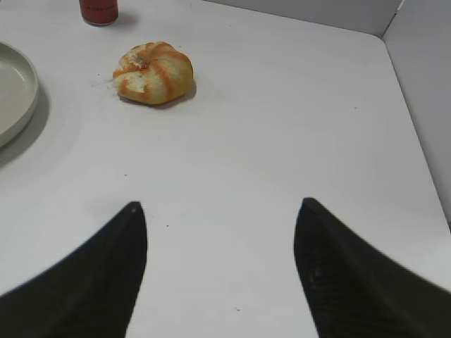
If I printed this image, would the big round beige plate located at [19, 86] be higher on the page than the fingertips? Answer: yes
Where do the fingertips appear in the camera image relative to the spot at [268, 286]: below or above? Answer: above
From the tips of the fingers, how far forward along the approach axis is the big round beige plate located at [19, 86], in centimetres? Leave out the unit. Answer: 33.9
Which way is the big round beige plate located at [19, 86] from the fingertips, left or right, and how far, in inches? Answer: left: 9.8
